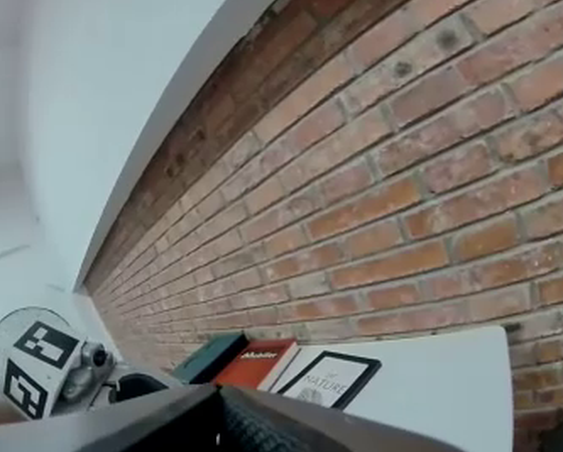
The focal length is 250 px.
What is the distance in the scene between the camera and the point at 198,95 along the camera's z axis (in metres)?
0.62

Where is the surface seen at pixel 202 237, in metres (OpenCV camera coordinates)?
(-0.246, 0.034, 0.771)

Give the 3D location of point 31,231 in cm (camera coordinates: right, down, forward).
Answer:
(-276.1, -4.0, 201.9)

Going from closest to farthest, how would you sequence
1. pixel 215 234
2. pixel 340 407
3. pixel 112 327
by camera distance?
pixel 340 407
pixel 215 234
pixel 112 327

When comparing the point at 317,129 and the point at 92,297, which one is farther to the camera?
the point at 92,297

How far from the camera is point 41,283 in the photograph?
1934 millimetres

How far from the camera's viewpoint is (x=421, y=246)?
1.458ft

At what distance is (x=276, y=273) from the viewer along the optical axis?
2.113ft

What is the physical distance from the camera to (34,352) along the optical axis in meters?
0.14

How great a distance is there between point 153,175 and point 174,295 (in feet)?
1.68

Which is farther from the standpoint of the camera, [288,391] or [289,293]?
[289,293]

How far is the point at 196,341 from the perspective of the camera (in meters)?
1.00

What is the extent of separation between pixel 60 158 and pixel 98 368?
54.18 inches

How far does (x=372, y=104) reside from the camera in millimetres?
427

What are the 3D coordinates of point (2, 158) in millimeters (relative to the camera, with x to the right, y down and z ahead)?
(-3021, -919, 1805)

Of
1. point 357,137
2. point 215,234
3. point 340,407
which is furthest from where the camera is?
point 215,234

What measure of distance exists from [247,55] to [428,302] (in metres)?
0.61

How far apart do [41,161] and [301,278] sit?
1.97 metres

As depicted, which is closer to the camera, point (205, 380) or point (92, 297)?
point (205, 380)

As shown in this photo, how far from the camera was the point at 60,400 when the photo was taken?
0.14m

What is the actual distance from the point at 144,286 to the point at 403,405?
1227 mm

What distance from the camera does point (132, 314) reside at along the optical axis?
143.2 centimetres

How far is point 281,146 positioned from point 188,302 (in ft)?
2.35
